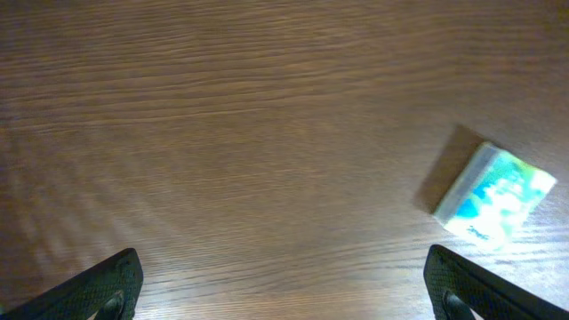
Q1. Compared with the surface at (535, 292), is the surface at (357, 20) closer to the camera? Reply YES or NO.
A1. YES

Q2. From where this photo was taken, how far away is the surface at (380, 291)?
A2. Approximately 11 inches

Q3. Please compute the straight-line distance between the surface at (92, 132) and the surface at (251, 20).
A3. Approximately 6 inches

